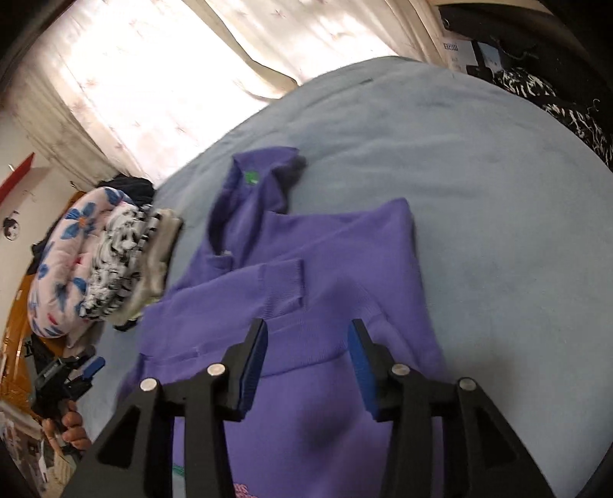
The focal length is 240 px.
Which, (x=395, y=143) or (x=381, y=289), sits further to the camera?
(x=395, y=143)

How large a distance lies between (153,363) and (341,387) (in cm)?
31.6

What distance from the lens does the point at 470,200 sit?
0.21 meters

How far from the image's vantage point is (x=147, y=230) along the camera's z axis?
46.3 centimetres

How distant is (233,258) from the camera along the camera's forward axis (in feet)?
1.11

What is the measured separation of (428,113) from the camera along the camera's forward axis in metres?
0.32

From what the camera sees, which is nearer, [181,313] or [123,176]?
[181,313]

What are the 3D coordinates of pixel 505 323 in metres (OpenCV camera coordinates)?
(0.164, 0.049, 0.137)

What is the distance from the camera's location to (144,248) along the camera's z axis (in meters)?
0.45

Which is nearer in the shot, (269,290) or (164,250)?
(269,290)

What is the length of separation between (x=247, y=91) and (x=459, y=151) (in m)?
1.02

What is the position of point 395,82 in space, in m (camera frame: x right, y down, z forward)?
(0.230, -0.473, 0.442)

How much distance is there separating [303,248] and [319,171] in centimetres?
17.4

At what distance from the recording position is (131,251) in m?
0.42

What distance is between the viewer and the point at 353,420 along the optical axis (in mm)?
152

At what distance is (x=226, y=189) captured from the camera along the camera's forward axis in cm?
43.8

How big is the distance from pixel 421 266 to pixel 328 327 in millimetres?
106

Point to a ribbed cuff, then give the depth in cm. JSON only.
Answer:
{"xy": [283, 287], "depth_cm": 26.4}
